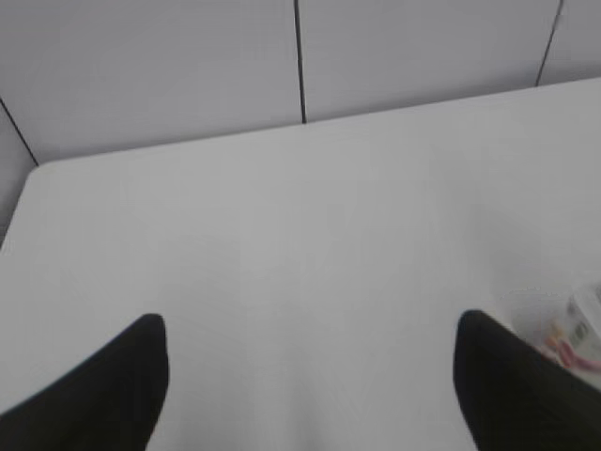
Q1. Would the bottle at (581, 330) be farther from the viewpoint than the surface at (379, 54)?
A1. No

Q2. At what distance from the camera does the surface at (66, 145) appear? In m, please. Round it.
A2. It's about 0.65 metres away.

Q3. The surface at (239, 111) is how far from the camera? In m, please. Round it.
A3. Somewhere near 0.66 metres.

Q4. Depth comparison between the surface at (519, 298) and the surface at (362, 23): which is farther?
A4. Looks like the surface at (362, 23).

